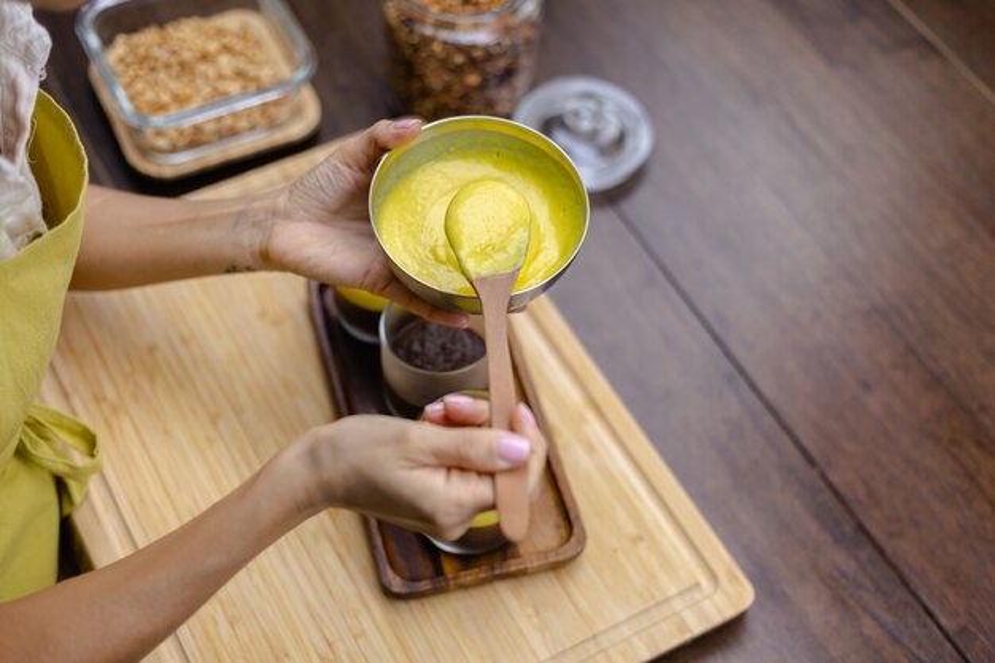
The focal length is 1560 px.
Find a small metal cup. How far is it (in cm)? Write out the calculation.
Position in the image: (471, 140)
Opposite edges: (456, 118), (509, 307)
Apparent size = √((509 − 456)² + (307 − 118)²) = 196 px
Actual size ≈ 11.0 cm
Depth = focal length × actual size ÷ apparent size = 1560 × 11.0 ÷ 196 = 87.6 cm
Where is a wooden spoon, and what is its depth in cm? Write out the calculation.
Position in the image: (493, 282)
Opposite edges: (483, 180), (515, 539)
Apparent size = √((515 − 483)² + (539 − 180)²) = 360 px
Actual size ≈ 19.1 cm
Depth = focal length × actual size ÷ apparent size = 1560 × 19.1 ÷ 360 = 82.8 cm
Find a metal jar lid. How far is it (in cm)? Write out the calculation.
Position in the image: (592, 127)
Opposite edges: (534, 89), (644, 161)
Apparent size = √((644 − 534)² + (161 − 89)²) = 131 px
Actual size ≈ 9.6 cm
Depth = focal length × actual size ÷ apparent size = 1560 × 9.6 ÷ 131 = 114.3 cm
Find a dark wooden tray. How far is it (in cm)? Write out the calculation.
Position in the image: (410, 547)
Opposite edges: (309, 283), (522, 573)
Apparent size = √((522 − 309)² + (573 − 283)²) = 360 px
Actual size ≈ 21.1 cm
Depth = focal length × actual size ÷ apparent size = 1560 × 21.1 ÷ 360 = 91.4 cm
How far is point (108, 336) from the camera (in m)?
0.99
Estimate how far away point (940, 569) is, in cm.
94.9
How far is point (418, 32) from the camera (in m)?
1.06
